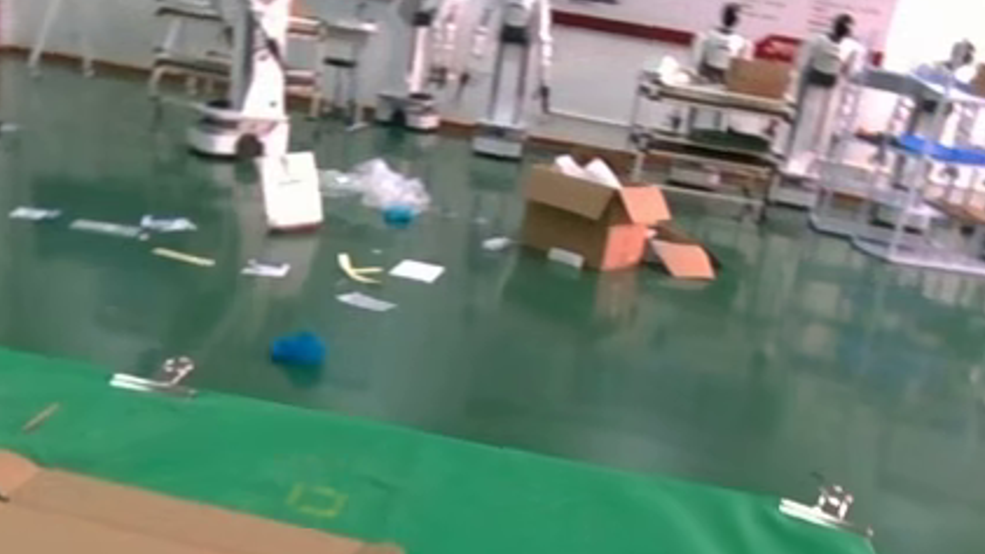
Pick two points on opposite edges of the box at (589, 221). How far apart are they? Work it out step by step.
Real size ≈ 60.5 cm
Edges: (527, 209), (646, 232)
Apparent size = √((646 - 527)² + (232 - 209)²) = 121 px
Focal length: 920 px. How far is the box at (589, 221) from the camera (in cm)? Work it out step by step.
Distance from the camera = focal length × real size / apparent size = 920 × 60.5 / 121 = 460.0 cm
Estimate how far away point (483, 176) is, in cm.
623.4
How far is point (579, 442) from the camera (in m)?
2.621
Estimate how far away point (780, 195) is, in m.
6.292
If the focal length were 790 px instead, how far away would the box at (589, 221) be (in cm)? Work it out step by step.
Distance from the camera = focal length × real size / apparent size = 790 × 60.5 / 121 = 395.0 cm
